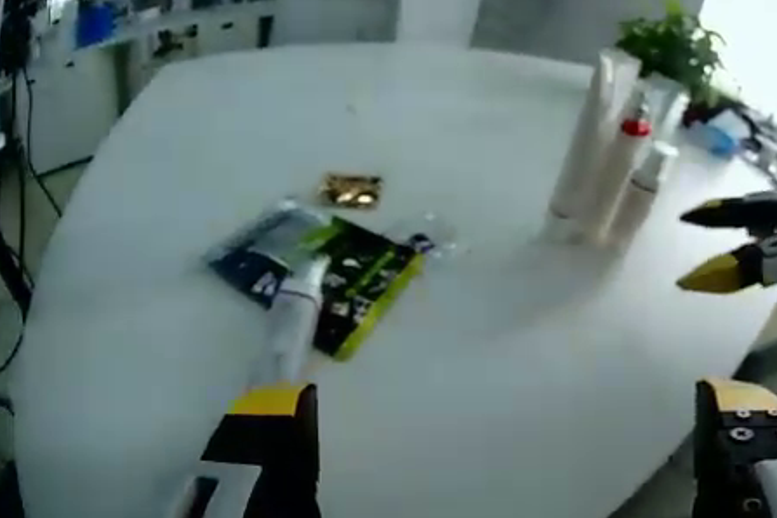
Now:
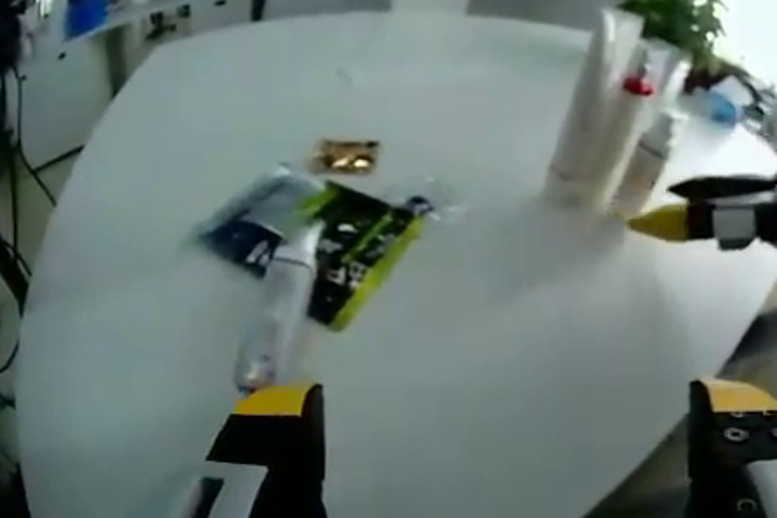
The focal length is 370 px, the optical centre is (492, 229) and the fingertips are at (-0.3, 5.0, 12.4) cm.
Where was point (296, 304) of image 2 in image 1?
[301, 335]
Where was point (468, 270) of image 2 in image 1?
[468, 306]
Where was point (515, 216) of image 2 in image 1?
[515, 253]
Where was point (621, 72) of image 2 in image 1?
[618, 112]
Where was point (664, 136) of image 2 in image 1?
[654, 171]
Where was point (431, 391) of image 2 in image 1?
[432, 420]
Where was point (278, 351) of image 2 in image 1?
[284, 381]
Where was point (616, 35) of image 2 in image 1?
[614, 77]
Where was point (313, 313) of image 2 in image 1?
[318, 344]
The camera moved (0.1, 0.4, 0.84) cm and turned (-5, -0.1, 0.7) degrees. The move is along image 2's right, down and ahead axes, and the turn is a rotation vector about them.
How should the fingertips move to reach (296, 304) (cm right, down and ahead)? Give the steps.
In image 1: (301, 335)
Lens distortion: large, but it has little effect on this depth
Corrected for the turn = (301, 335) rotated by (5, 0.1, -0.7) degrees = (307, 303)
Parallax in x = 307 − 296 = 11 px
Pixels from centre = 307 − 492 = -185 px
Depth = (focal length × move right − pixels from centre × move ahead) ÷ parallax = (370 × 0.1 − (-185) × 0.84) ÷ 11 = (37 − (-155.4)) ÷ 11 = 192.4 ÷ 11 = 17.5 cm
Right of the camera ≈ -10.5 cm
Down from the camera ≈ 4.0 cm
From the fingertips = (right, down, depth) − fingertips = (-10.5, 4.0, 17.5) − (-0.3, 5.0, 12.4) = (-10.2, -1.0, 5.1) cm
Between the fingers? no
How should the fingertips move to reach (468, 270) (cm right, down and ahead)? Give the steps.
In image 1: (468, 306)
Lens distortion: small
Corrected for the turn = (468, 306) rotated by (5, 0.1, -0.7) degrees = (470, 273)
Parallax in y = 273 − 270 = 3 px, too small to triangulate
Depth by eye ≈ 26.4 cm
Right of the camera = (x − centre x) × depth ÷ focal length = (468 − 492) × 26.4 ÷ 370 = -1.7 cm
Down from the camera = (y − centre y) × depth ÷ focal length = (270 − 229) × 26.4 ÷ 370 = 2.9 cm
From the fingertips = (right, down, depth) − fingertips = (-1.7, 2.9, 26.4) − (-0.3, 5.0, 12.4) = (-1.4, -2.1, 14.0) cm
Between the fingers? no
